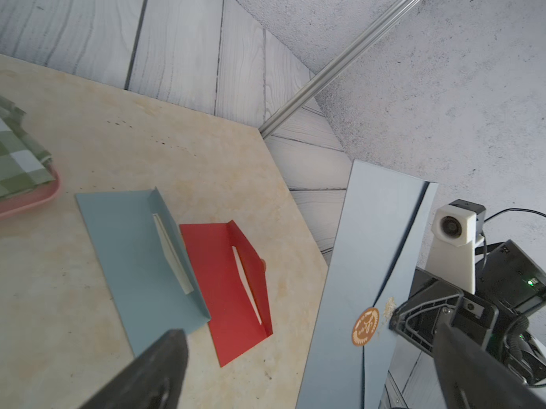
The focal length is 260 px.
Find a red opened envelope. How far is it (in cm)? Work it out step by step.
Location: (225, 284)
Endpoints: (202, 295), (266, 277)
Size in pixels = sqrt((266 - 202)^2 + (295 - 277)^2) = 66 px
Actual size ≈ 11.1 cm
Depth = focal length * actual size / size in pixels = 260 * 11.1 / 66 = 43.7 cm
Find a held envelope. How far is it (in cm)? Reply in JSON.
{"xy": [368, 255], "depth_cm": 17.7}
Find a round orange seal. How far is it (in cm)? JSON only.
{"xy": [364, 327], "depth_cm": 19.3}
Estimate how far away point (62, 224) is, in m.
0.31
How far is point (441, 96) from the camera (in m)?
0.69
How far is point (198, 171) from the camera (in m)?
0.55
